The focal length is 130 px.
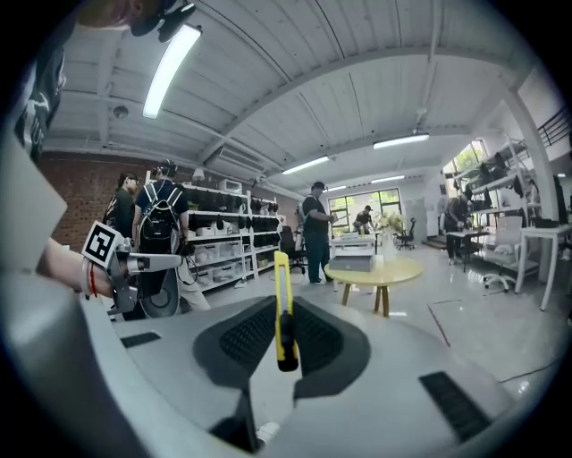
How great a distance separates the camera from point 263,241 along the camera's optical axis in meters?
3.420

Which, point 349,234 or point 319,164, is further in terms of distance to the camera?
point 319,164

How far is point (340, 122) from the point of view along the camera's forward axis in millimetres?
2133

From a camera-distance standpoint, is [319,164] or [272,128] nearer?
[272,128]

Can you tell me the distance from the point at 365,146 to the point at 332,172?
6.355 feet

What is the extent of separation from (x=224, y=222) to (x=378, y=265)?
2.523m

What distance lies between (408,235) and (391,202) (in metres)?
1.588

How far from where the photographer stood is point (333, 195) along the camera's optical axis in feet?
19.474

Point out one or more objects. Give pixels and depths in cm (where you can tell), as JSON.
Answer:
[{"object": "round table", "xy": [381, 272], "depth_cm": 61.8}, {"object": "yellow utility knife", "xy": [283, 300]}, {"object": "box", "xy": [355, 262], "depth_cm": 72.1}]

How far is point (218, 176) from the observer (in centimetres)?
316.2

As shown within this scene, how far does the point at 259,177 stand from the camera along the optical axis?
3.608 meters

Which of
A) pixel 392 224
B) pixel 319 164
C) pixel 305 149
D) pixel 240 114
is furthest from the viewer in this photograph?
pixel 319 164

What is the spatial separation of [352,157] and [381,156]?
94.8cm

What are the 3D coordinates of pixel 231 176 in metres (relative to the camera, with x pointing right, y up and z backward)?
(-1.554, 1.455, -3.428)

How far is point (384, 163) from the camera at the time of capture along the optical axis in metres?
3.702

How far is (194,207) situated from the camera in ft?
6.870

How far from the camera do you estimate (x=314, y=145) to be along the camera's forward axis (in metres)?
2.936

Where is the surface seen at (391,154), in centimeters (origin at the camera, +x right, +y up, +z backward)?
(313.1, 224.6, -312.3)
